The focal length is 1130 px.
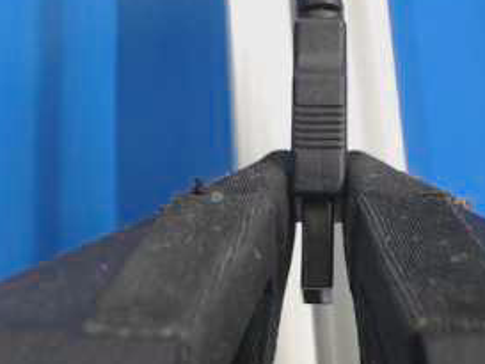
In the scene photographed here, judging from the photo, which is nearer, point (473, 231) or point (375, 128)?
point (473, 231)

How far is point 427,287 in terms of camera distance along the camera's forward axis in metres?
0.089

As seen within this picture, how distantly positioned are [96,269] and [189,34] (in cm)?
13.6

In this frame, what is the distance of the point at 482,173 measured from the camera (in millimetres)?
211

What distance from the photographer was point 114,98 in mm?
218

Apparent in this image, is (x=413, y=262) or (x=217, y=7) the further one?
(x=217, y=7)

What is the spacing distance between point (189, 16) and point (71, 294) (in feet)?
0.475

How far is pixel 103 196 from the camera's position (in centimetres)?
21.1

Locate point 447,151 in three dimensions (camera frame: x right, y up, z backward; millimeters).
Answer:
(39, 6, -213)

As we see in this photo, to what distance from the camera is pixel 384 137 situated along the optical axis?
0.668 feet

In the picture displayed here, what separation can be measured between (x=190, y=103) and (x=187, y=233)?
0.115 meters

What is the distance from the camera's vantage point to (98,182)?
0.212 metres

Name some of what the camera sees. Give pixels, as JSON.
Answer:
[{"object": "long thin black flexible wire", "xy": [319, 105]}]

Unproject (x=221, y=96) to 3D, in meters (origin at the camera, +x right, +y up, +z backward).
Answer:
(-0.004, 0.016, -0.218)

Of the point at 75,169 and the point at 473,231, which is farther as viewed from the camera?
the point at 75,169

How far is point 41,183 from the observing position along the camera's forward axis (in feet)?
0.696

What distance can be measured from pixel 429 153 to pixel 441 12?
32 millimetres

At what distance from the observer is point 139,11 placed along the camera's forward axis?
226 millimetres
